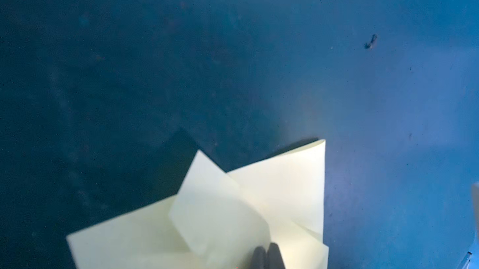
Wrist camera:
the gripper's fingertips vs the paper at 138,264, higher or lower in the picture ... higher
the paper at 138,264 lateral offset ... left by 3.9 cm
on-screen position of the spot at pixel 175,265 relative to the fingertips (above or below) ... below
